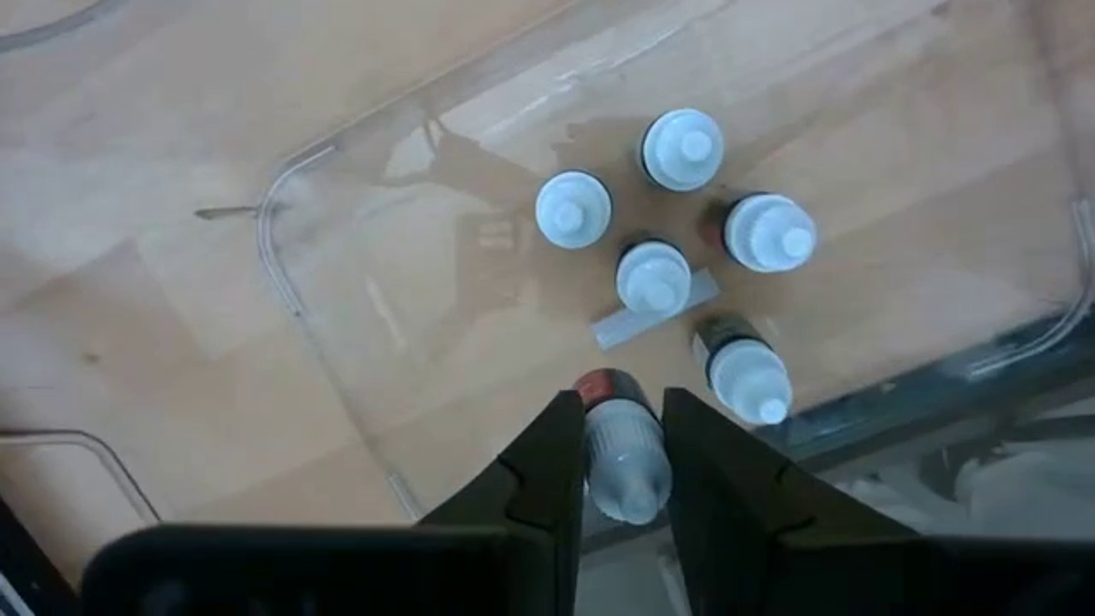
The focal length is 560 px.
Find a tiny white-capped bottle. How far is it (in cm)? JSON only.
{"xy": [572, 199], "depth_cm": 12.7}
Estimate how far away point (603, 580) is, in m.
0.192
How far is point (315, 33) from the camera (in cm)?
15.9
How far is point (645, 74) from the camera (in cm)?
15.4
